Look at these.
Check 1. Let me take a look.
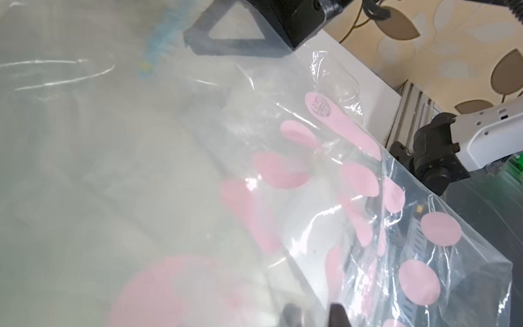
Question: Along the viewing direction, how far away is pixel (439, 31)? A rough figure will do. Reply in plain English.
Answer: The depth is 558 millimetres.

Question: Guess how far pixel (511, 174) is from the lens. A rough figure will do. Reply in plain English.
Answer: Depth: 632 millimetres.

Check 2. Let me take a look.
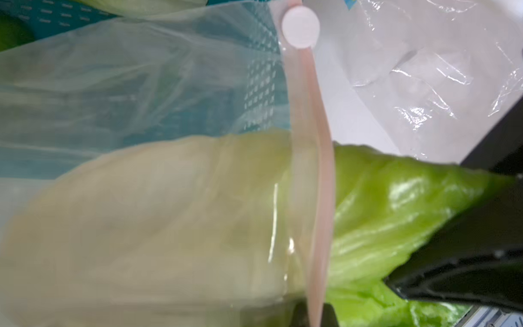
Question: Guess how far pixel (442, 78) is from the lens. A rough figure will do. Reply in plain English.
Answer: I'd say 372 millimetres.

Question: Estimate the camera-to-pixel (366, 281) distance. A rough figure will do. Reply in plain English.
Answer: 103 millimetres or so.

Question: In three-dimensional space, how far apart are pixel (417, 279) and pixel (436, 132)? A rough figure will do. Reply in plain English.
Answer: Best guess: 334 millimetres.

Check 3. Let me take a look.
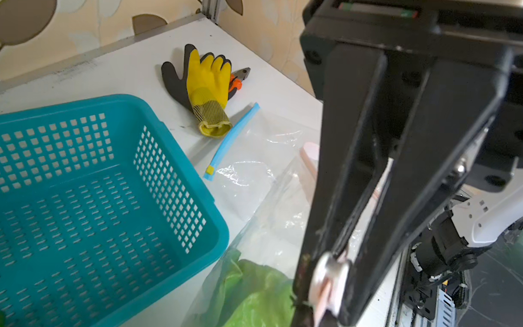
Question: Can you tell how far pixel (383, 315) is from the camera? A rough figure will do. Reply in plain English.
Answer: Somewhere near 464 millimetres.

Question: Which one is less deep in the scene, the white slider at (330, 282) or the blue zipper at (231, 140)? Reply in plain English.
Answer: Going with the white slider.

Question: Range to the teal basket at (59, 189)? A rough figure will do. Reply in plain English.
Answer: The camera is 461 millimetres from the teal basket at (59, 189).

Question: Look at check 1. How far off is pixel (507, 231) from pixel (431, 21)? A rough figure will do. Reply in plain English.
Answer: It comes to 458 millimetres.

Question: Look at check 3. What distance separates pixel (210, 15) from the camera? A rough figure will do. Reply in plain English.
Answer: That's 852 millimetres.

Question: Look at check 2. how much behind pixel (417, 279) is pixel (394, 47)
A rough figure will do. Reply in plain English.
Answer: 267 millimetres, approximately.

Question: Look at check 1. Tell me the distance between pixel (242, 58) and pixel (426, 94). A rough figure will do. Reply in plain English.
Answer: Looks like 656 millimetres.

